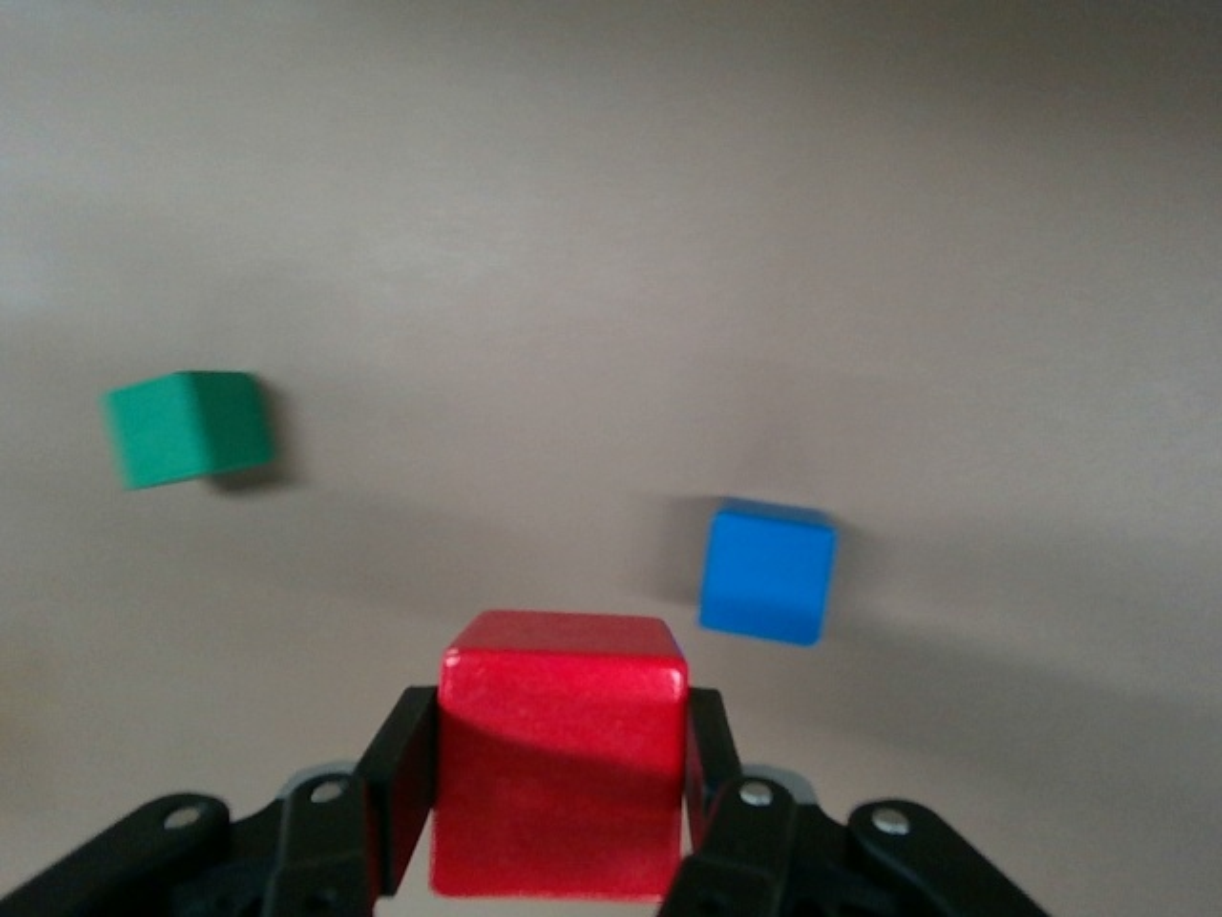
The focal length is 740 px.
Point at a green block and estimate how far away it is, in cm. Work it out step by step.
Position in the image: (184, 425)
Opposite edges: (176, 372), (200, 477)
Size in pixels = sqrt((200 - 176)^2 + (477 - 372)^2) = 108 px
Real size: about 4.9 cm
Distance from the camera = focal length * real size / size in pixels = 740 * 4.9 / 108 = 33.6 cm
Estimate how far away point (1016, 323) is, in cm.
31.4
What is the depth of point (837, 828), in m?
0.114
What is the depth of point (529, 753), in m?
0.147
